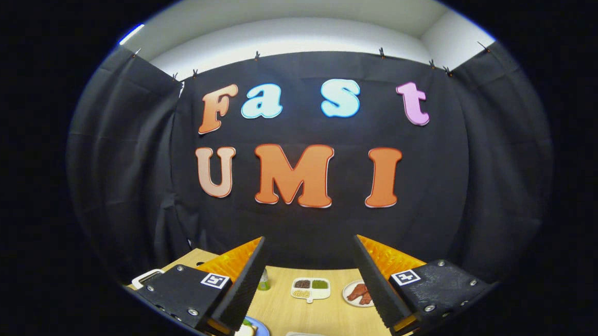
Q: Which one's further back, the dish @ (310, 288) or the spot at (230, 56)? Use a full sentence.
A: Given the dish @ (310, 288) and the spot at (230, 56), the farther one from the lens is the spot at (230, 56).
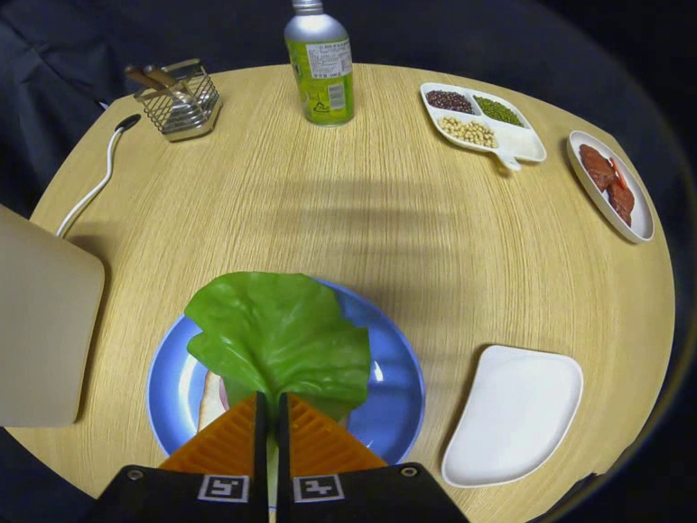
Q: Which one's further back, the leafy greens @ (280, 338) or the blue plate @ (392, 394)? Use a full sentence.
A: Given the leafy greens @ (280, 338) and the blue plate @ (392, 394), the farther one from the lens is the blue plate.
